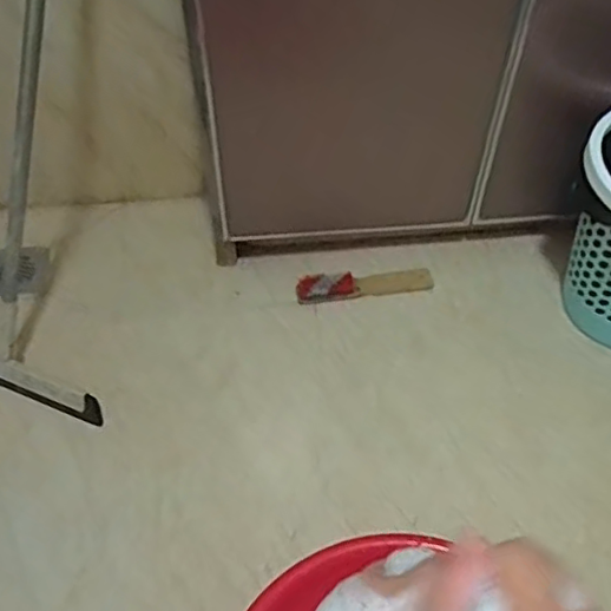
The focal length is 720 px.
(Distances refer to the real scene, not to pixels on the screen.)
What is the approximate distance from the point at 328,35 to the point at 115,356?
1.704 feet

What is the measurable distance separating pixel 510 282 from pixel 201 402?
1.656 ft

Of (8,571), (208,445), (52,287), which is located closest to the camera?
(8,571)

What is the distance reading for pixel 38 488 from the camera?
896 millimetres

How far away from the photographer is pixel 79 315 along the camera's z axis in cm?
108.6

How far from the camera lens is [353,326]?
1082 mm

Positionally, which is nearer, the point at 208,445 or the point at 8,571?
the point at 8,571

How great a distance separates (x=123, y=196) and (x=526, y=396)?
2.384 feet

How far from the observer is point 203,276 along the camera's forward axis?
113.2cm

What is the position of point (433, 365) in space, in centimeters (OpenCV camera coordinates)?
(18.4, 8.7, 103.1)

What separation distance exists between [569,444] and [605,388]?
0.344 ft

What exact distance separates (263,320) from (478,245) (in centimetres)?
37.0

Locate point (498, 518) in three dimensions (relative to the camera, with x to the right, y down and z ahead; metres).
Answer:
(0.245, 0.270, 0.890)

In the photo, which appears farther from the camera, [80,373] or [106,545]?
[80,373]

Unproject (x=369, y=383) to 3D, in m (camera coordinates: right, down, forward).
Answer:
(0.091, 0.112, 1.016)

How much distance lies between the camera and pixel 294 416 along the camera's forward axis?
3.224 feet

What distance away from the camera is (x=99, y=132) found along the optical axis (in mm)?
1139

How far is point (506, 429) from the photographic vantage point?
966 mm

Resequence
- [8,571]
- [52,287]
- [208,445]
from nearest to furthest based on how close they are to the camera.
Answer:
[8,571] < [208,445] < [52,287]

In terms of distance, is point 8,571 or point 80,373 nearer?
point 8,571

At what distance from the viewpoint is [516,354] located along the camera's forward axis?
1.031 m

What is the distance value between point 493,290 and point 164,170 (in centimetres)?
57.1

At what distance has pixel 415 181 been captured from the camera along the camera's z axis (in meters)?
1.123
